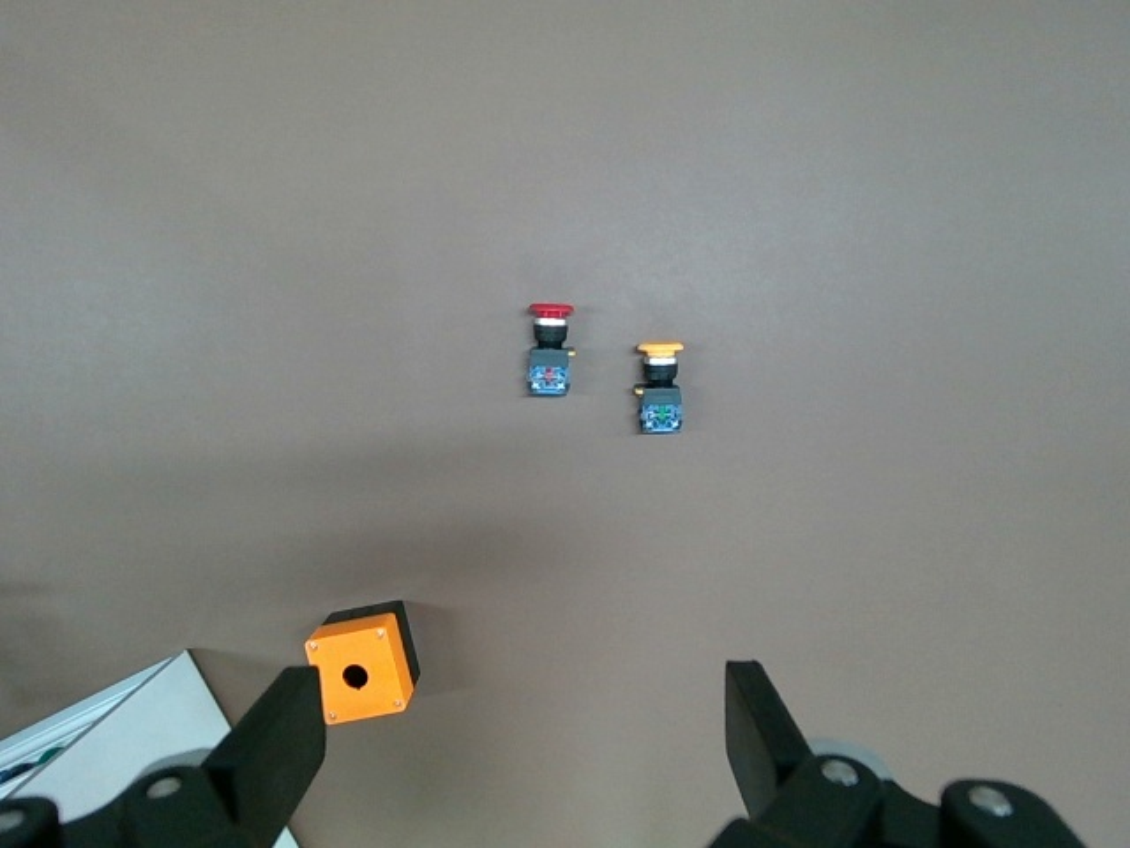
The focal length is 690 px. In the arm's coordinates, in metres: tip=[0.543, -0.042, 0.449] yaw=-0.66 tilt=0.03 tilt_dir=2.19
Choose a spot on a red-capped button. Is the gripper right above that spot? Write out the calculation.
Red-capped button: pixel (548, 310)
Going straight down, the gripper lands at: (566, 438)
Error right in the picture ≈ -0.013 m
Error up in the picture ≈ 0.113 m
Picture right, in the arm's axes = (cos(yaw), sin(yaw)) = (cos(-0.66), sin(-0.66)) = (0.790, -0.613)
Picture up, in the arm's axes = (-sin(yaw), cos(yaw)) = (0.613, 0.790)
Move = error right · picture right + error up · picture up = -0.013 · (0.790, -0.613) + 0.113 · (0.613, 0.790) = (0.059, 0.097) m
Goal = tip + move = (0.543, -0.042) + (0.059, 0.097) = (0.602, 0.055) m
Length of the move = √(0.059² + 0.097²) = 0.114 m
Lined up (within 0.02 m)? 0.114 ≥ 0.02, so no
